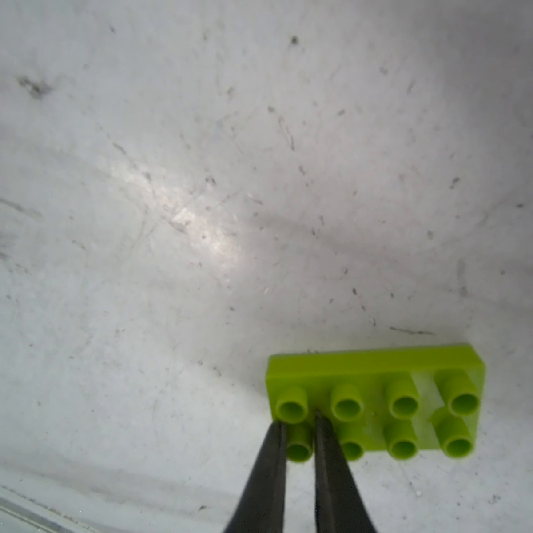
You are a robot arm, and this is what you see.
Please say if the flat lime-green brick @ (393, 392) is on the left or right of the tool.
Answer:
Right
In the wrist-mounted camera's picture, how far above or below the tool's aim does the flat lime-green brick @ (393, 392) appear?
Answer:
1.9 cm up
